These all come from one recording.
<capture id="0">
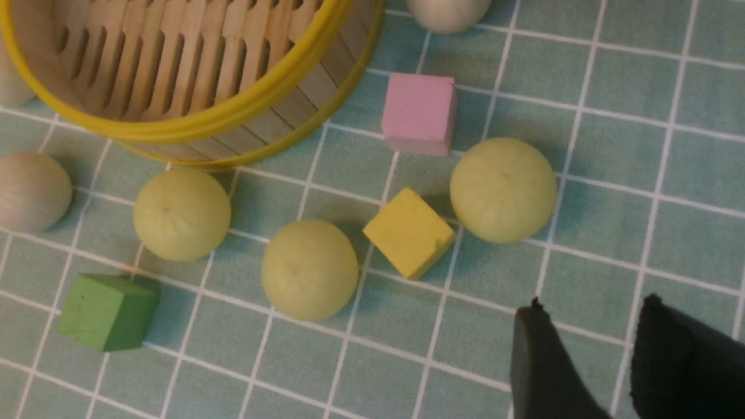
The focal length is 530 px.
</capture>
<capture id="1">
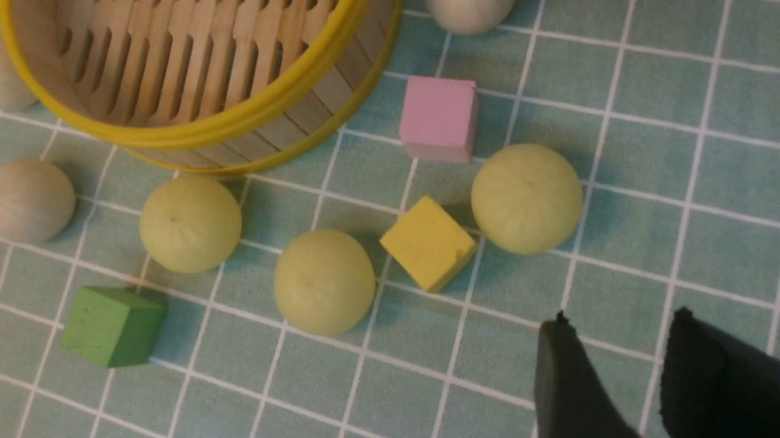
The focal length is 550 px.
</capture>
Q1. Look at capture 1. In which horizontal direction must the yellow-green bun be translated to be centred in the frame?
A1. Left.

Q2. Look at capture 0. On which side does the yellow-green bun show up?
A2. Right.

